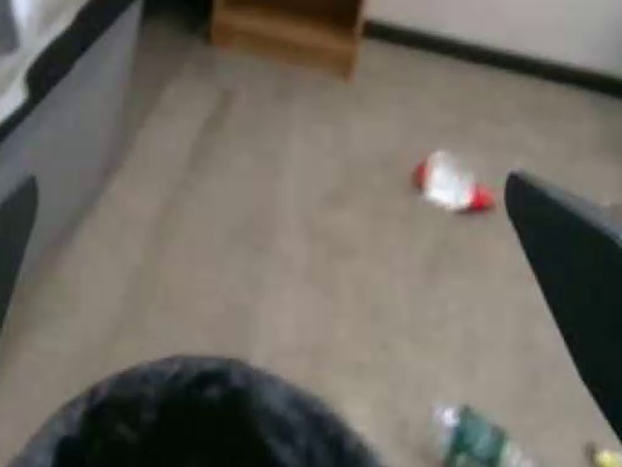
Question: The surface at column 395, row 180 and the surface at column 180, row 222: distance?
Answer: About 1.6 ft apart.

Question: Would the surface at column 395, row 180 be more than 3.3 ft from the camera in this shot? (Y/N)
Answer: Y

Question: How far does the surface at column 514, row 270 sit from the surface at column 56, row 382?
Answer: About 2.6 ft apart.

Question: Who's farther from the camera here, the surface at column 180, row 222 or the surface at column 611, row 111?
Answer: Looks like the surface at column 611, row 111.

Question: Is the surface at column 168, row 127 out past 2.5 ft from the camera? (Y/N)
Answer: Y

